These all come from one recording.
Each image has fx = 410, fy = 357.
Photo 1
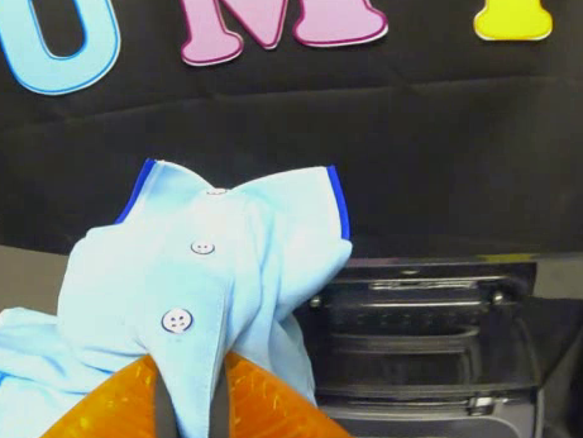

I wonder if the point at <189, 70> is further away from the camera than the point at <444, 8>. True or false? True
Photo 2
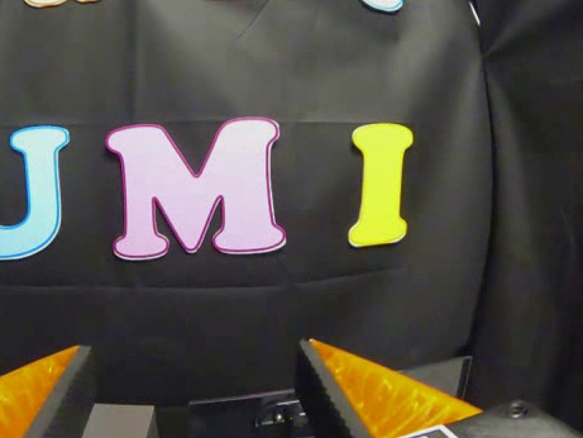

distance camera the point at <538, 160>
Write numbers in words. Eighty-nine centimetres
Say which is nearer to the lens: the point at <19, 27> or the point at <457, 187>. The point at <19, 27>
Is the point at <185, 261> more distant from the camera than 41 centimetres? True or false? True
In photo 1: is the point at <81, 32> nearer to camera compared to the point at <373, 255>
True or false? True
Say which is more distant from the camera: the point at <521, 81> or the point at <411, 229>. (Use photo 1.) The point at <411, 229>
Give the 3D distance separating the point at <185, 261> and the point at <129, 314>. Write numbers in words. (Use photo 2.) Eighteen centimetres
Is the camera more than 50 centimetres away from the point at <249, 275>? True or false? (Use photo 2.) True
